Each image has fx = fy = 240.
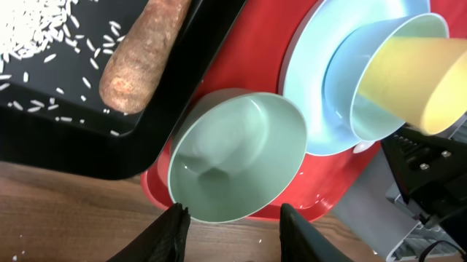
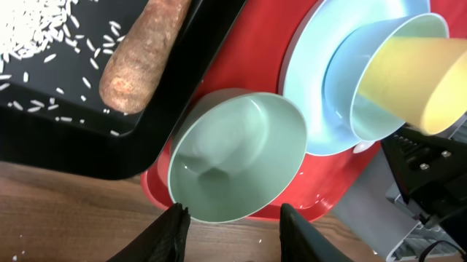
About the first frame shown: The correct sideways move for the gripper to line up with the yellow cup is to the right.
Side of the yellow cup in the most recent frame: right.
